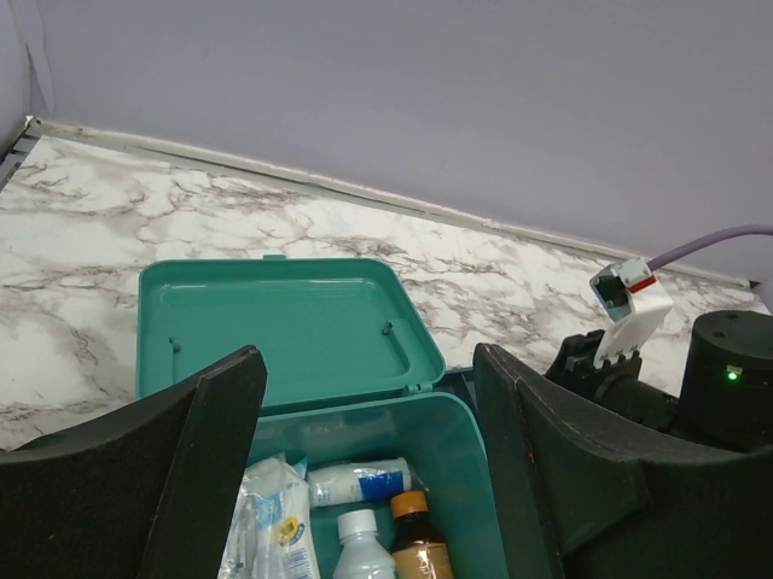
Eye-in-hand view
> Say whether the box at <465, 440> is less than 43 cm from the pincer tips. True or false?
True
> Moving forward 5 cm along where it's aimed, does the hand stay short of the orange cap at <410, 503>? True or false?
False
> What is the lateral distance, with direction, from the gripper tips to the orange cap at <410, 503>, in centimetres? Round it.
Right: 2 cm
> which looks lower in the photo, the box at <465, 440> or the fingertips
The box at <465, 440>
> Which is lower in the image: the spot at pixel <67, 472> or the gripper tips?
The spot at pixel <67, 472>
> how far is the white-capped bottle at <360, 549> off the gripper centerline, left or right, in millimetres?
Left: 15 mm
